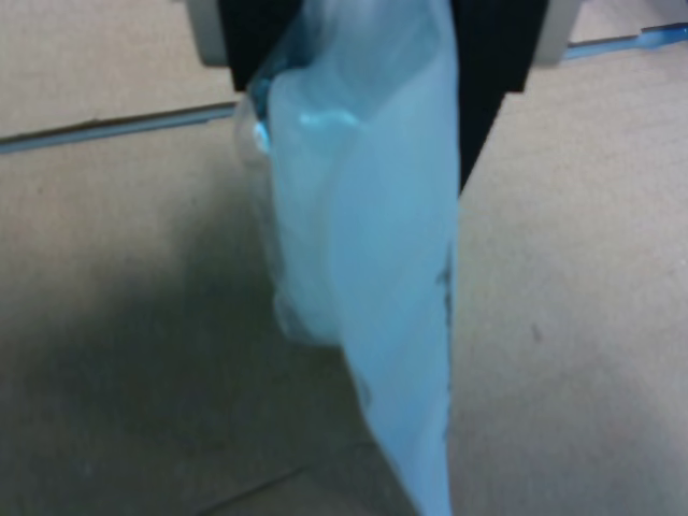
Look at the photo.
What's the range from the camera to the surface at [361, 495], in cm? Number only. 10
Compared with the surface at [238, 151], is the surface at [12, 474] farther from the camera? no
Estimate the distance that separates the surface at [361, 495] and the surface at [657, 455]. In cm, please. Number only. 5
What depth would a depth sensor at the camera report for the surface at [209, 364], in cm? Number only. 10
Where along the depth axis is the surface at [657, 455], counting from the camera, in cm? Number only. 11
quick q: the surface at [160, 473] farther from cam than the surface at [633, 31]? no
How far are the surface at [160, 473] and the surface at [238, 151] from each other, in cm? Number only. 6
